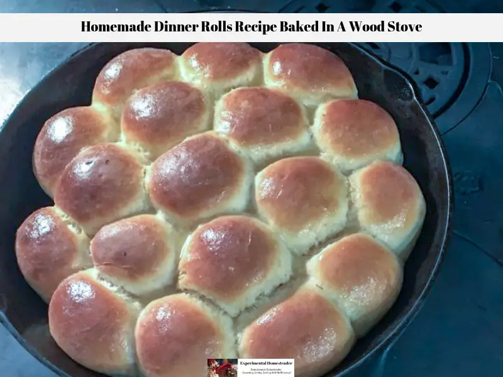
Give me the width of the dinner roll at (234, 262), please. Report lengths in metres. 0.069 m
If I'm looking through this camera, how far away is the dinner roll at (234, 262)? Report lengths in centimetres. 51.7 cm
